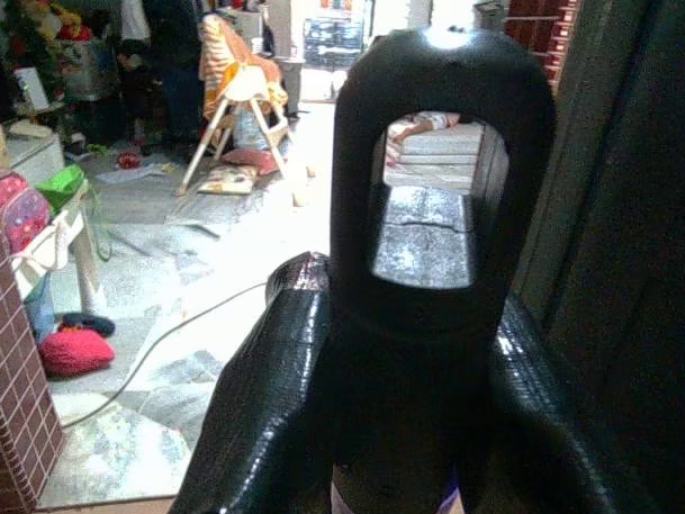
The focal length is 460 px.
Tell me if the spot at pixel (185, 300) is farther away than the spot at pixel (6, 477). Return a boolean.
True
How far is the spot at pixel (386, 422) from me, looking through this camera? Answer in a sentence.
The distance between the lens and the spot at pixel (386, 422) is 67 mm.
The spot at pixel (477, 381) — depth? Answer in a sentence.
Judging by eye, the spot at pixel (477, 381) is 64 mm from the camera.
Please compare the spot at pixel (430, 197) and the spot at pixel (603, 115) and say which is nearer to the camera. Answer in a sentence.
Of the spot at pixel (603, 115) and the spot at pixel (430, 197), the one nearer the lens is the spot at pixel (430, 197).
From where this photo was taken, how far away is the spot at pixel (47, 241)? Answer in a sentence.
Measured from the camera, the spot at pixel (47, 241) is 1056 mm away.
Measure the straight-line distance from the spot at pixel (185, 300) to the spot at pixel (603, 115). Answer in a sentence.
Measured in 3D, the distance from the spot at pixel (185, 300) to the spot at pixel (603, 115) is 1298 mm.
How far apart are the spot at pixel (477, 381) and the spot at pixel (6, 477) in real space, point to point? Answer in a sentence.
Measured point to point, the spot at pixel (477, 381) and the spot at pixel (6, 477) are 1075 mm apart.
